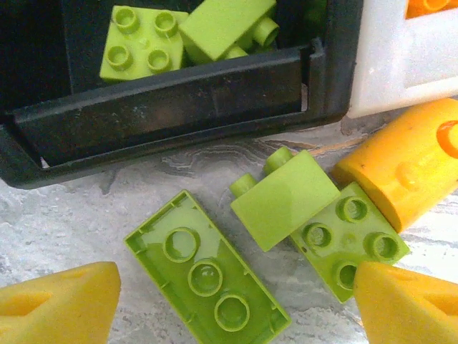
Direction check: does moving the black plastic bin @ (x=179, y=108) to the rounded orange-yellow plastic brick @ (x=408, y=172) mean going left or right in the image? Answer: right
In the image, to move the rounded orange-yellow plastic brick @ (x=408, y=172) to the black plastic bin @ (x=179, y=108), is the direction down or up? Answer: up
